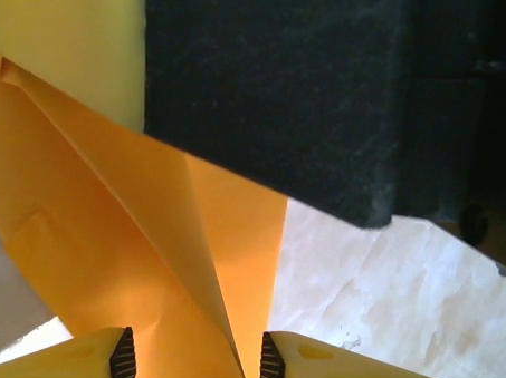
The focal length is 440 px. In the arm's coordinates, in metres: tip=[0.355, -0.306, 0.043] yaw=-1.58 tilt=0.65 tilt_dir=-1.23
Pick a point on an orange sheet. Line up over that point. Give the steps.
Orange sheet: at (129, 232)
Spot straight below the gripper: (145, 307)
Offset right in the picture ≈ -0.003 m
Offset up in the picture ≈ 0.020 m
Picture right, in the arm's axes = (cos(yaw), sin(yaw)) = (cos(-1.58), sin(-1.58)) = (-0.009, -1.000)
Picture up, in the arm's axes = (-sin(yaw), cos(yaw)) = (1.000, -0.009)
Move = offset right · picture right + offset up · picture up = -0.003 · (-0.009, -1.000) + 0.020 · (1.000, -0.009) = (0.020, 0.003) m
Target = tip + move = (0.355, -0.306) + (0.020, 0.003) = (0.375, -0.303) m
Distance to move = √(0.020² + 0.003²) = 0.02022 m
Already lined up (within 0.02 m)? 0.02022 ≥ 0.02, so no
